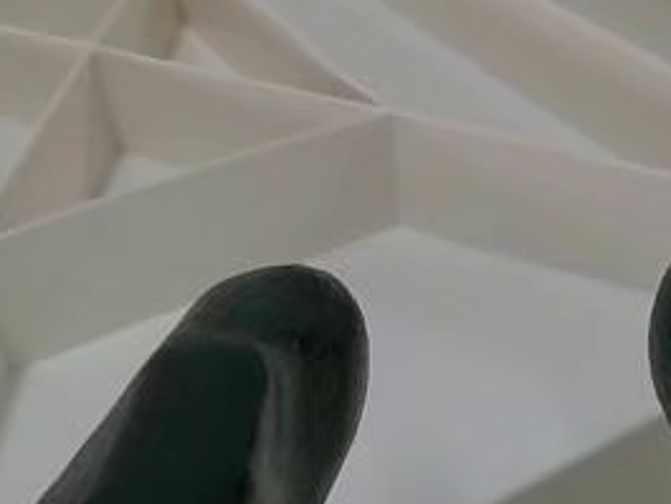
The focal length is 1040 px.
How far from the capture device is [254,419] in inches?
2.73

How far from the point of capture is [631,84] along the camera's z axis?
0.832 feet

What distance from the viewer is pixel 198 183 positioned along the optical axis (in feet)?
0.755

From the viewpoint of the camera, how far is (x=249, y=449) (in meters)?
0.067

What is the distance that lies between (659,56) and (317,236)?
0.116m

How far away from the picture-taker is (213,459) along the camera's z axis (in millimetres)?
65

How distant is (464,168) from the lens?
0.240 meters

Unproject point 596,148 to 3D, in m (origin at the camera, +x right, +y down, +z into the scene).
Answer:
(0.068, -0.027, 0.261)

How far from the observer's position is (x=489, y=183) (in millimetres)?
238

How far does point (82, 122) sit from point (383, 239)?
0.082 m

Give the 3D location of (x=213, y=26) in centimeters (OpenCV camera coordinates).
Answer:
(-3.8, -7.2, 32.5)

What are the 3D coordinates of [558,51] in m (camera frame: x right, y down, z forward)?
(0.063, -0.056, 0.283)

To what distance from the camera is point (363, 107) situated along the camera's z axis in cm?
24.5

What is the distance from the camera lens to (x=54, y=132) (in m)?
0.247
